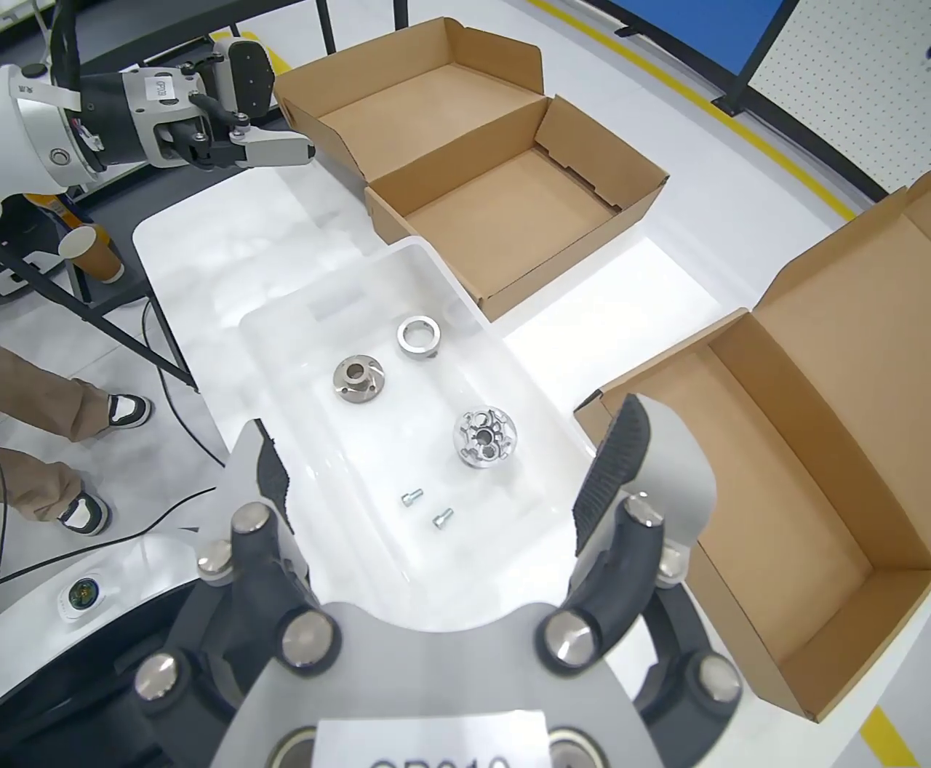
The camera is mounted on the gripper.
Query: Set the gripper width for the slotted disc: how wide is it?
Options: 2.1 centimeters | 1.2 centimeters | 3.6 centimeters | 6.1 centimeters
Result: 6.1 centimeters
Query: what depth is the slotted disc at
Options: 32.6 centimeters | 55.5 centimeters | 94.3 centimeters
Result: 32.6 centimeters
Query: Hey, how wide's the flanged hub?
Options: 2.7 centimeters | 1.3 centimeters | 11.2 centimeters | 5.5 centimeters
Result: 5.5 centimeters
